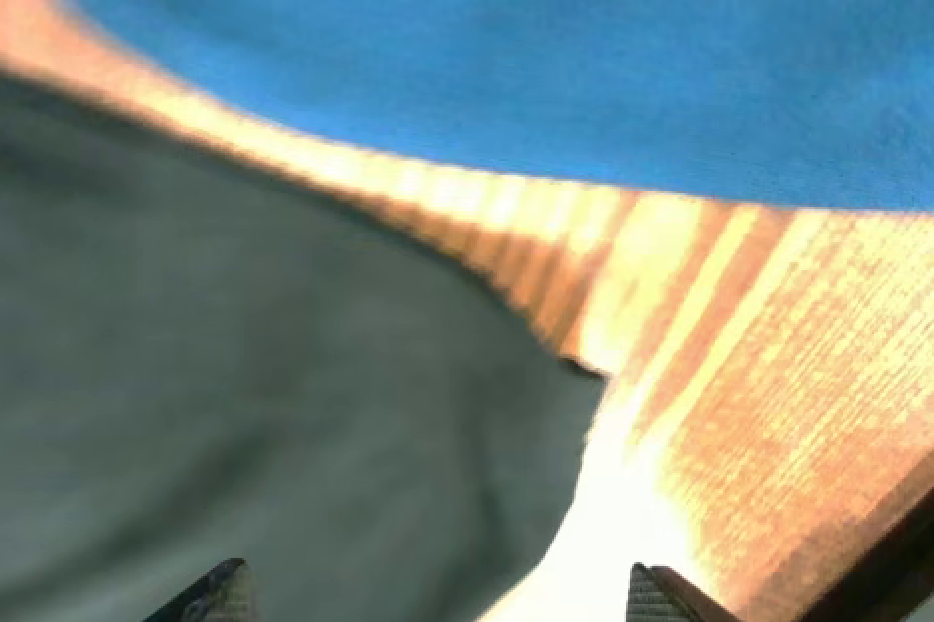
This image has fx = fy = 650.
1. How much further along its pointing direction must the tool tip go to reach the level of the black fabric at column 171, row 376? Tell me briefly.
About 95 mm.
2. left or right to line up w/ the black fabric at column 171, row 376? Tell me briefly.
Left, as far as I can tell.
